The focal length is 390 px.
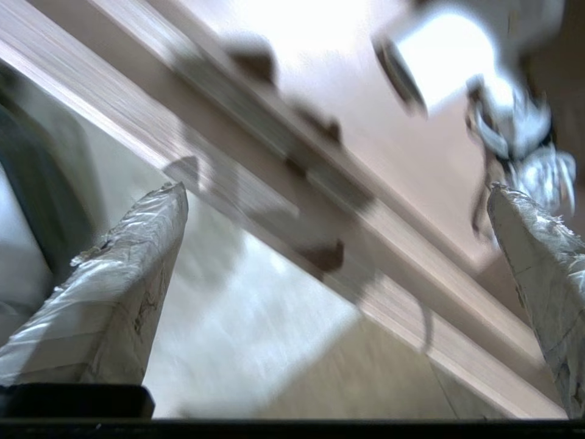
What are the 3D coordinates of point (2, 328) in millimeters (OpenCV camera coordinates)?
(-324, 122, 446)

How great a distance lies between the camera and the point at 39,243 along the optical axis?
42.3 centimetres

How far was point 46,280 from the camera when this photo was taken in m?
0.444

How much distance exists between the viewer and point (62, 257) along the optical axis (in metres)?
0.450

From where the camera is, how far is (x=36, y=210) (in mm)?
417

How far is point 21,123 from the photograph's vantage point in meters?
0.431

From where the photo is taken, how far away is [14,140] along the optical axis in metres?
0.406

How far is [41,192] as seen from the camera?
0.425 m

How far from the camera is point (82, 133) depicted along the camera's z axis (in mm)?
498

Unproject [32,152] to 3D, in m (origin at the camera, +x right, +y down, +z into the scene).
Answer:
(-0.274, -0.070, 0.421)
